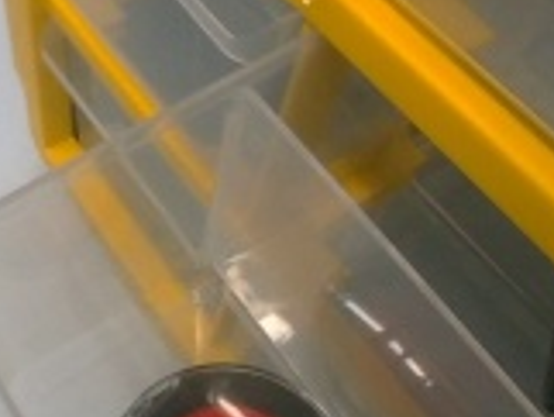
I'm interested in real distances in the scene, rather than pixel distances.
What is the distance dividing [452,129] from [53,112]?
22.8 cm

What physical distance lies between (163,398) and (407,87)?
0.096m

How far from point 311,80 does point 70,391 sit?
0.648 feet

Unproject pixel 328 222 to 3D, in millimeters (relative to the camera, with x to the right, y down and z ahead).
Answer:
(9, 3, 147)

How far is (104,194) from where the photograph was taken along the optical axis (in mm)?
146

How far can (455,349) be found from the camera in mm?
136

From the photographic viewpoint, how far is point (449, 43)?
0.451 feet

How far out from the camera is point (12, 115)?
14.78 inches

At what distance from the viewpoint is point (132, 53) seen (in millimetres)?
241

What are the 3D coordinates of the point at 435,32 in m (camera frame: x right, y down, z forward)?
(0.027, -0.031, 0.138)

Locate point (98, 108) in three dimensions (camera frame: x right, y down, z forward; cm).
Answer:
(-6.5, -3.6, 26.6)

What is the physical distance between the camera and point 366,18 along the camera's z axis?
0.469 ft

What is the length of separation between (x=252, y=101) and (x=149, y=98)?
0.340 ft

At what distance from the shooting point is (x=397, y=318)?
0.145 metres

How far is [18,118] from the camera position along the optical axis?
0.375 metres

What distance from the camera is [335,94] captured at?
176mm
